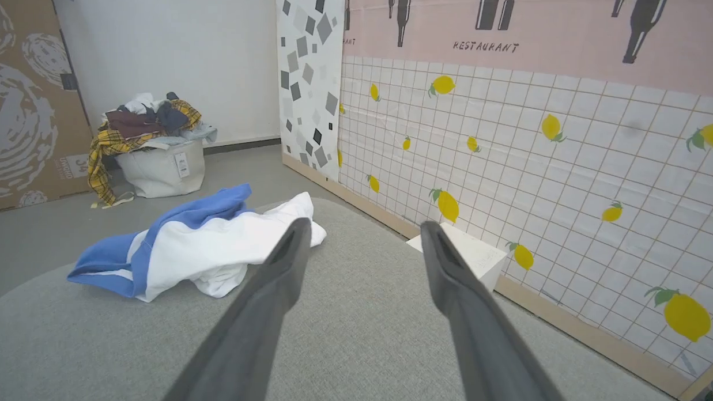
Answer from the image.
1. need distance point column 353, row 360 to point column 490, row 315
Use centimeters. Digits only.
22.7
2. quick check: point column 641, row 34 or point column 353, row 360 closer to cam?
point column 353, row 360
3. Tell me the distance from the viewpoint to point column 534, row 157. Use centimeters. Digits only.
72.0
